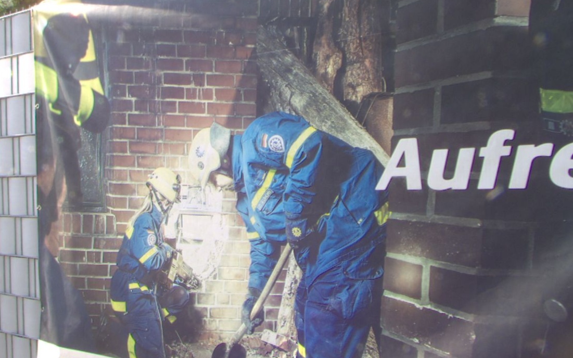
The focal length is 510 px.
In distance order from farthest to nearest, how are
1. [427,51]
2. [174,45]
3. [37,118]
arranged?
[37,118], [174,45], [427,51]

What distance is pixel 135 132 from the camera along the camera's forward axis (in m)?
2.14

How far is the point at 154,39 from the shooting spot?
6.82ft

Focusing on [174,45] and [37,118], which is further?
[37,118]

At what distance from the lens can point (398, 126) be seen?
1.63 metres

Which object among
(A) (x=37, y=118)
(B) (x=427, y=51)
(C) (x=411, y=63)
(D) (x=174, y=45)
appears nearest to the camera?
(C) (x=411, y=63)

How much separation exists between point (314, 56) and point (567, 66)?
67cm

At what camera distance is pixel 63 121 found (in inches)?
90.7

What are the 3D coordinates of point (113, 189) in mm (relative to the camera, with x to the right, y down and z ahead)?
(-771, 42, 2188)

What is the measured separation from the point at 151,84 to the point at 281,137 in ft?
2.06

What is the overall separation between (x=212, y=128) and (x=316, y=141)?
1.42ft

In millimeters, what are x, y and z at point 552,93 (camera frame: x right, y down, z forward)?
(691, -216, 1463)

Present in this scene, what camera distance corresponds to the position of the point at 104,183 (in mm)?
2206

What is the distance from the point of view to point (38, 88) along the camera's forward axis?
7.87 ft

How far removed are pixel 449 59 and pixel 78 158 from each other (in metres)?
1.64

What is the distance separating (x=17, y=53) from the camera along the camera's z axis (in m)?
2.49

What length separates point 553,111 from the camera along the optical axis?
1.47 m

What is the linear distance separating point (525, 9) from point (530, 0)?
0.08ft

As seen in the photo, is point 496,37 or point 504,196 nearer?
point 496,37

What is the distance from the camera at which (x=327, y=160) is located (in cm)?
169

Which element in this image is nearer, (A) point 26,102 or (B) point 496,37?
(B) point 496,37

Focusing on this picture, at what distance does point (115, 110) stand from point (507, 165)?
1.54m

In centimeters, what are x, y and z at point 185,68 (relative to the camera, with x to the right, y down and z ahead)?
(-41, -43, 202)
